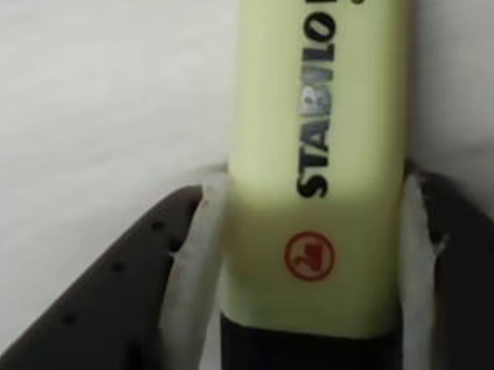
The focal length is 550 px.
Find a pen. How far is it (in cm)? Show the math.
Position in the image: (319, 148)
Opposite edges: (230, 157), (403, 165)
Span in the image = √((403 − 230)² + (165 − 157)²) = 173 px
Physical span ≈ 3.5 cm
Depth = focal length × physical span ÷ span in the image = 550 × 3.5 ÷ 173 = 11.1 cm
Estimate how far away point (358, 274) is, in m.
0.110
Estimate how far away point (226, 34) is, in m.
0.123
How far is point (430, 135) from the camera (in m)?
0.118
